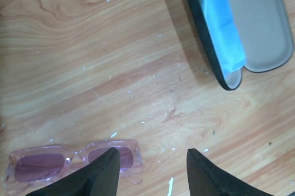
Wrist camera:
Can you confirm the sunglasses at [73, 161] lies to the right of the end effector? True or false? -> false
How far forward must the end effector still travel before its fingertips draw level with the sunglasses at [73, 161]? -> 5.0 cm forward.
